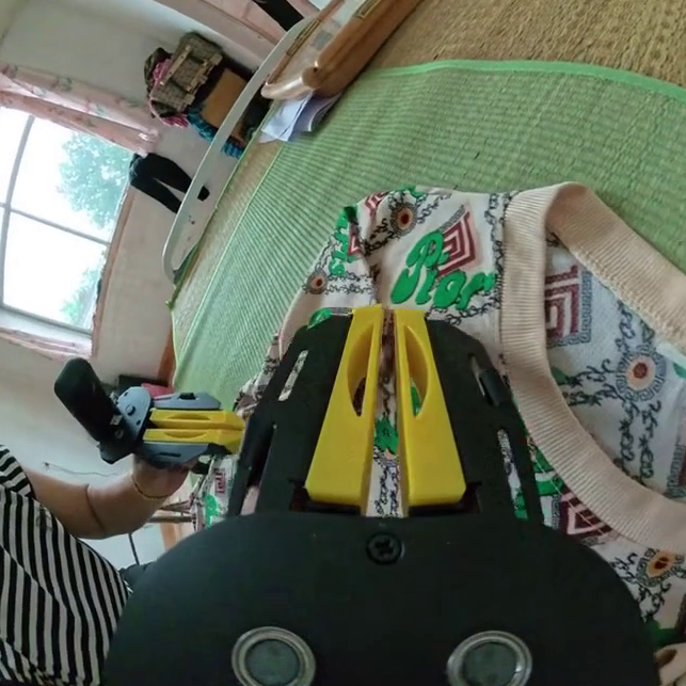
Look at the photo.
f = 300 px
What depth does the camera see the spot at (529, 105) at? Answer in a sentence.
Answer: The spot at (529, 105) lies at roughly 14.7 cm from the camera.
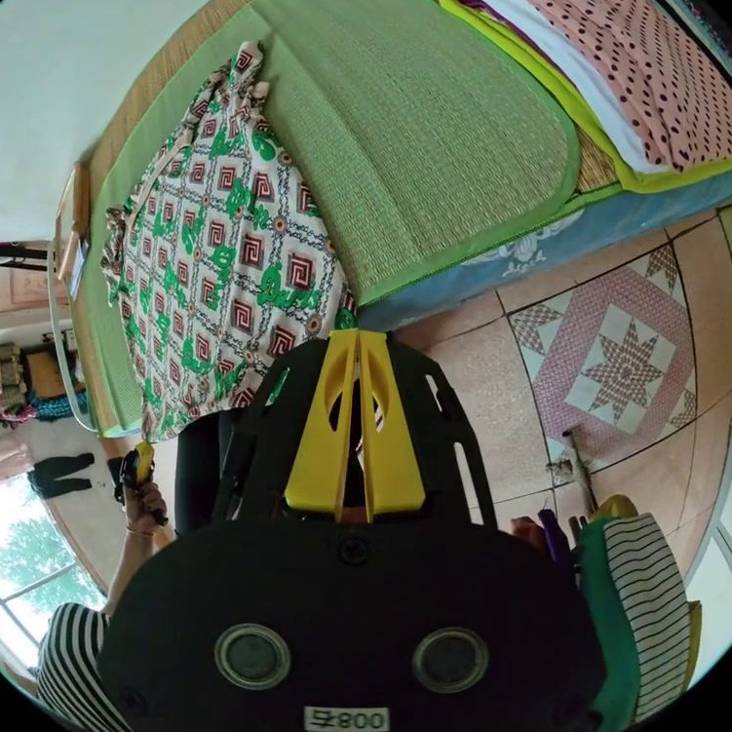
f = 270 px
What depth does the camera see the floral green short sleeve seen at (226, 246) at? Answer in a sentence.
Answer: The floral green short sleeve seen at (226, 246) lies at roughly 35.1 cm from the camera.
